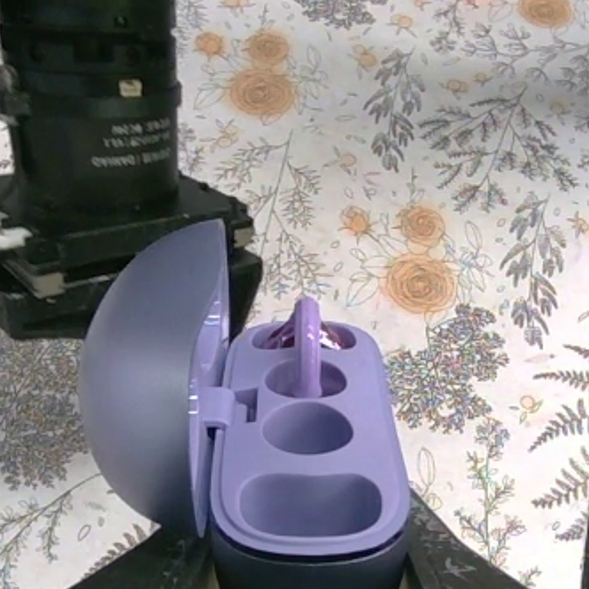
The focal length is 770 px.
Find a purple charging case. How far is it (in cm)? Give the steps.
Position in the image: (251, 462)
Edges: (116, 281), (400, 578)
Size in the image = sqrt((400 - 116)^2 + (578 - 281)^2) = 411 px
Physical size: about 6.4 cm
Depth = focal length * physical size / size in the image = 770 * 6.4 / 411 = 12.0 cm
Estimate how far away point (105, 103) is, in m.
0.240
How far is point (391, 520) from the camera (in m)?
0.105
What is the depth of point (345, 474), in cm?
10.9
